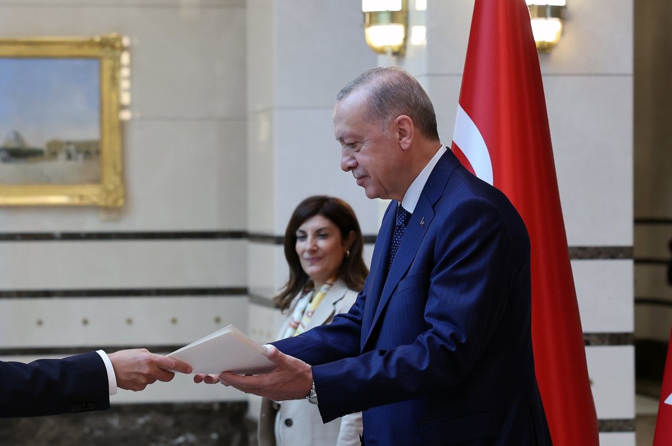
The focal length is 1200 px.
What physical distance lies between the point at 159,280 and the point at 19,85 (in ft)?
5.17

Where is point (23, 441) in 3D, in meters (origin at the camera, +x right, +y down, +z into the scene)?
(-2.06, 1.44, 7.79)

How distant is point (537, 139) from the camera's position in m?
4.12

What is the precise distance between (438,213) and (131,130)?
18.0ft

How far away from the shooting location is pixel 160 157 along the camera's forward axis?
7.98 metres

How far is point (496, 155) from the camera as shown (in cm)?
408

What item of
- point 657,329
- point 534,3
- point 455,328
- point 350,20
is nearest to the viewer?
point 455,328

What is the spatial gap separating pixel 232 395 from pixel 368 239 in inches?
82.8

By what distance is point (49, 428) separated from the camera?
782cm

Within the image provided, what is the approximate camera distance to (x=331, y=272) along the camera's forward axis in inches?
160

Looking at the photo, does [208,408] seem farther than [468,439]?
Yes

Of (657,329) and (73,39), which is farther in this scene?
(657,329)

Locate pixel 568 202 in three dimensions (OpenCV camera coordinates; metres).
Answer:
(0.95, -0.08, 4.96)

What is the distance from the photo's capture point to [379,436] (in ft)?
9.22

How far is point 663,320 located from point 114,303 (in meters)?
5.54

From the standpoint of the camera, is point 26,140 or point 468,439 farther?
point 26,140

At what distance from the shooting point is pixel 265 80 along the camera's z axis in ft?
24.0

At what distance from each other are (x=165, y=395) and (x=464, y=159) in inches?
170

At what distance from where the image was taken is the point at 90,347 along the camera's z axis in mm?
7884

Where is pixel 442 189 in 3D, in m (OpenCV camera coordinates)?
(0.24, -0.08, 2.77)

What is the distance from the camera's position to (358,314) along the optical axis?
3254 mm

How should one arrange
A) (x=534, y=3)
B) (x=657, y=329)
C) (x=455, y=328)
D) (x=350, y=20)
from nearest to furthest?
(x=455, y=328)
(x=534, y=3)
(x=350, y=20)
(x=657, y=329)

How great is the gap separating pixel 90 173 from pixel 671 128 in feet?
19.2
